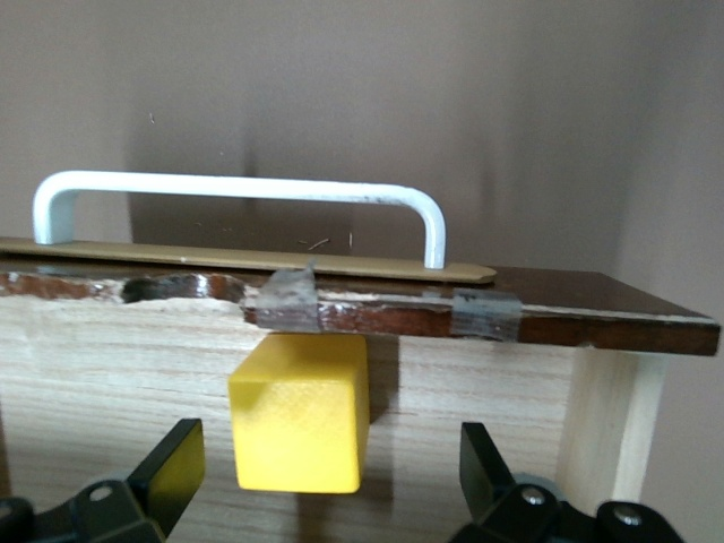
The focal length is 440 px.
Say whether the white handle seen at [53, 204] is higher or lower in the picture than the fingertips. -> The white handle seen at [53, 204] is higher in the picture.
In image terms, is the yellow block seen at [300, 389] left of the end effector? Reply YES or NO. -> YES
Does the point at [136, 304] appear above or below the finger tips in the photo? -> In the photo, the point at [136, 304] is above the finger tips.
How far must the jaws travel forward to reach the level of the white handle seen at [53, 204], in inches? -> Approximately 1.0 inches.
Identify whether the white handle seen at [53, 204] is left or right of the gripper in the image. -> Looks like left.
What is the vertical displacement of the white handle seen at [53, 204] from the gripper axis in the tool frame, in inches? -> Offset is 3.4 inches up.
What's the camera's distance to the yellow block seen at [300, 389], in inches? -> Depth: 6.5 inches.
